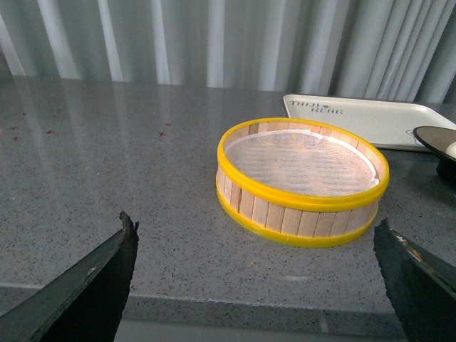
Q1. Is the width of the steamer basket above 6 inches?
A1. Yes

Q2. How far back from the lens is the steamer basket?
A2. 11.7 inches

